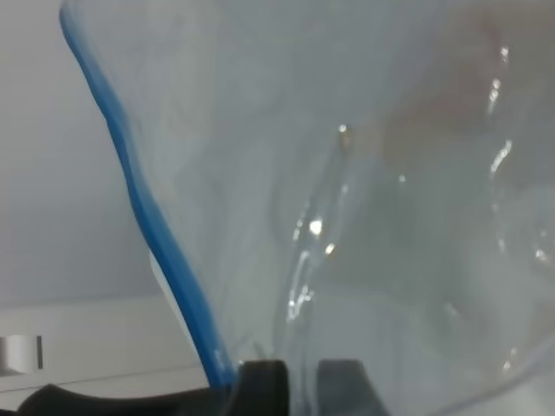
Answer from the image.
1. quick check: the spot at pixel (116, 316) or the spot at pixel (106, 216) closer to cam? Answer in JSON.
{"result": "spot at pixel (106, 216)"}
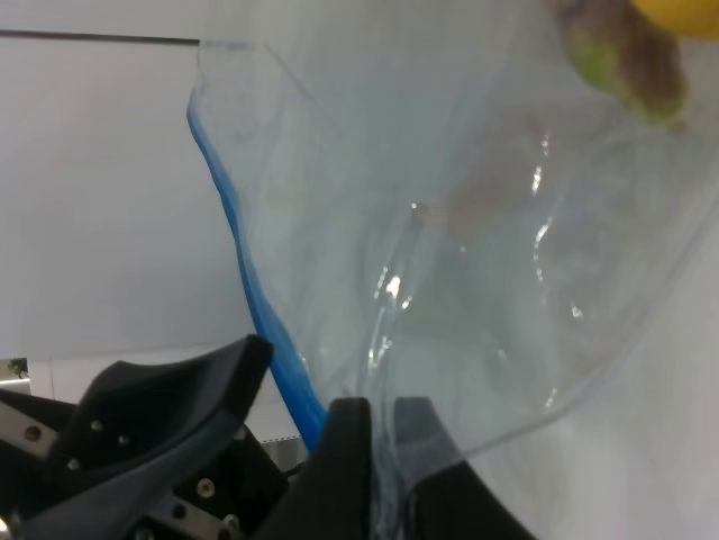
2. quick check: the spot at pixel (16, 198) or the spot at pixel (427, 501) closer to cam? Answer in JSON.
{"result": "spot at pixel (427, 501)"}
